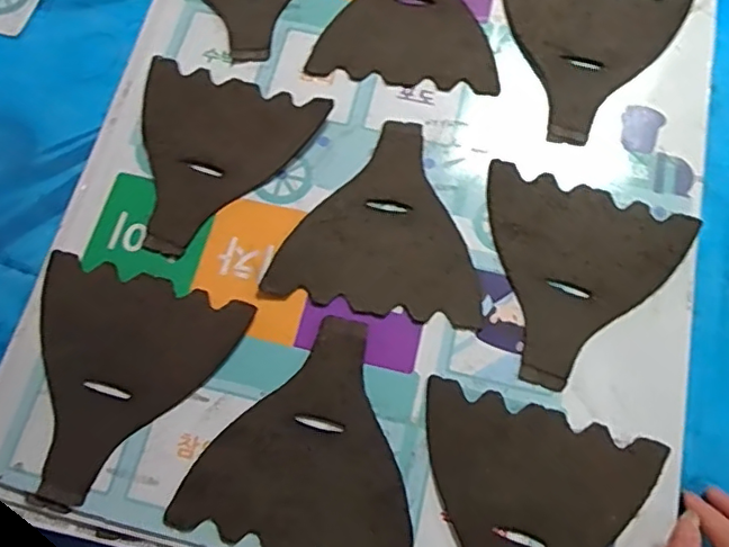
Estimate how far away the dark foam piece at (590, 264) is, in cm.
38.8
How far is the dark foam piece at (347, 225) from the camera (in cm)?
40.0
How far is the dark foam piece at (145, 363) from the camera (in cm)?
36.3
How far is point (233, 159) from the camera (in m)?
0.409
